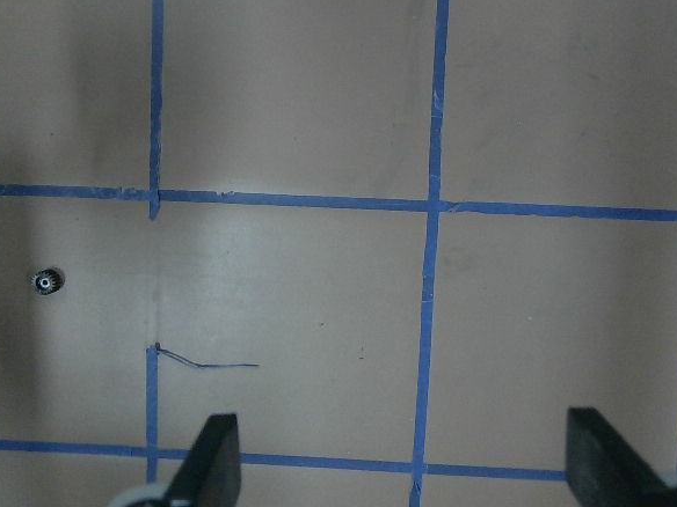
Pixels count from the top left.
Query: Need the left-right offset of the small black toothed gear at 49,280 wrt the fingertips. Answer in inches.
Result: That's 11.4 inches to the left.
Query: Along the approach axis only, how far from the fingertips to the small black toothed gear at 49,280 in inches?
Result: 12.6 inches ahead.
